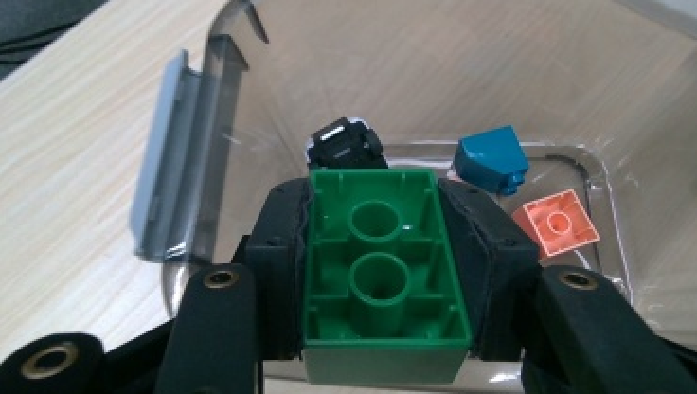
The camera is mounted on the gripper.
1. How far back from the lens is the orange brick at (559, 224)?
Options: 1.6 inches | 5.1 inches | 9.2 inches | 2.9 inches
9.2 inches
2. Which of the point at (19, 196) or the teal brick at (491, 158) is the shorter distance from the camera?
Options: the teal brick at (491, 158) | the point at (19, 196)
the teal brick at (491, 158)
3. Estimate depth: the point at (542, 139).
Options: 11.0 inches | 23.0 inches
11.0 inches
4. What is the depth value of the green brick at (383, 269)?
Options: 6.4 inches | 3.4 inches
3.4 inches
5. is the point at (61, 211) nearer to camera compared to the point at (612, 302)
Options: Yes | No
No
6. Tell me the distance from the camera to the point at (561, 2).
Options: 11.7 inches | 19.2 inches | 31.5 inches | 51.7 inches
11.7 inches
